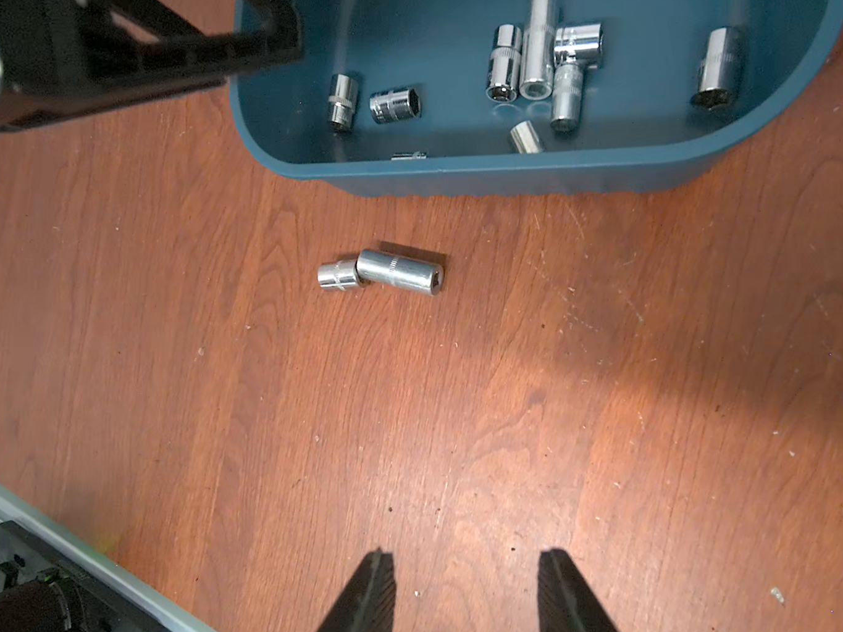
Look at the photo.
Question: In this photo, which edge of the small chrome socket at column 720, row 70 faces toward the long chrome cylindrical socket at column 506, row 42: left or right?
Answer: left

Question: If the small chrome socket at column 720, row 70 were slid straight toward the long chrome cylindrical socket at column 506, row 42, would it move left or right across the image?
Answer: left

